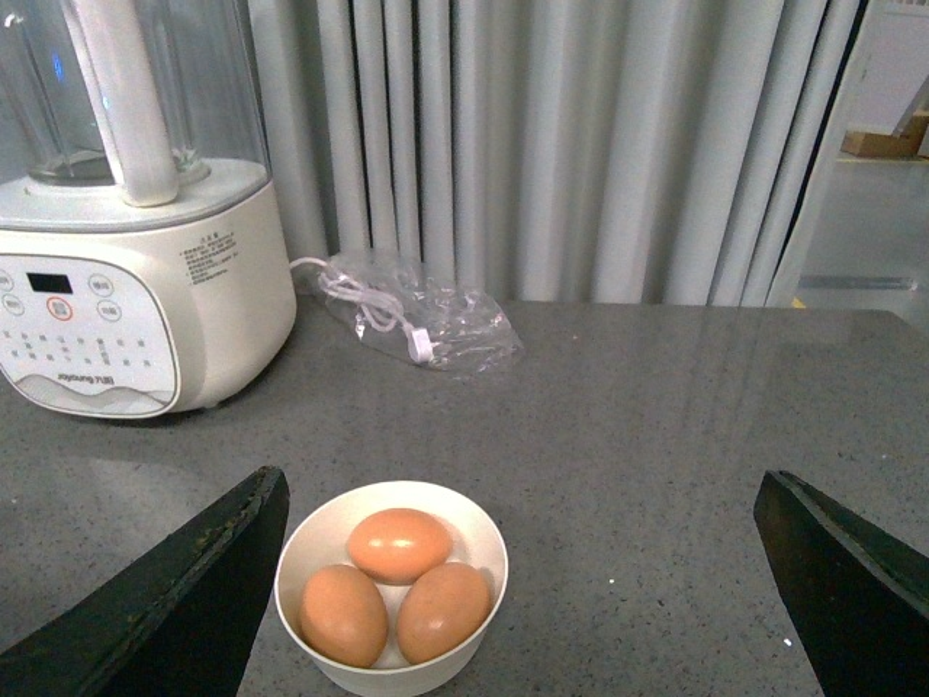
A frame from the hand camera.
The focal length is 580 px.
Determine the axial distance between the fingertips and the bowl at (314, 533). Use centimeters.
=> 15.2cm forward.
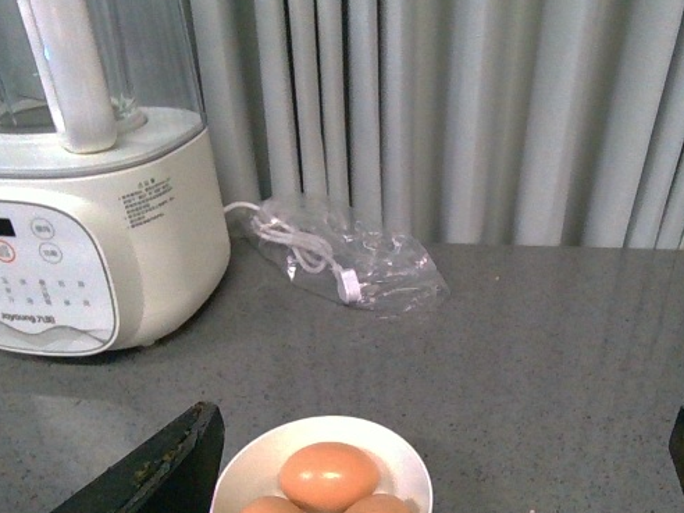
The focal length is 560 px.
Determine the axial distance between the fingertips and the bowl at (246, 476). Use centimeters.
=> 14.7cm forward.
